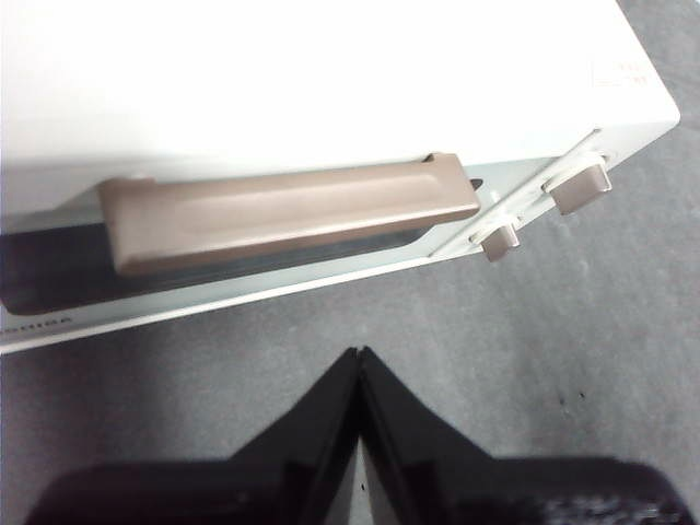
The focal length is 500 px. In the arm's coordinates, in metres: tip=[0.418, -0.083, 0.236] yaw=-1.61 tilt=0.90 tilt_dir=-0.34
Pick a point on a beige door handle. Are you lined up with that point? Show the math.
Beige door handle: pixel (173, 224)
Where the gripper would land if it went straight down: (234, 468)
Offset right in the picture: about -0.052 m
Offset up in the picture: about 0.050 m
Picture right, in the arm's axes = (cos(yaw), sin(yaw)) = (cos(-1.61), sin(-1.61)) = (-0.039, -0.999)
Picture up, in the arm's axes = (-sin(yaw), cos(yaw)) = (0.999, -0.039)
Move = offset right * picture right + offset up * picture up = -0.052 * (-0.039, -0.999) + 0.050 * (0.999, -0.039) = (0.052, 0.050) m
Goal = tip + move = (0.418, -0.083) + (0.052, 0.050) = (0.470, -0.033) m
Length of the move = sqrt(0.052^2 + 0.050^2) = 0.072 m
Lined up (within 0.02 m)? 0.072 >= 0.02, so no
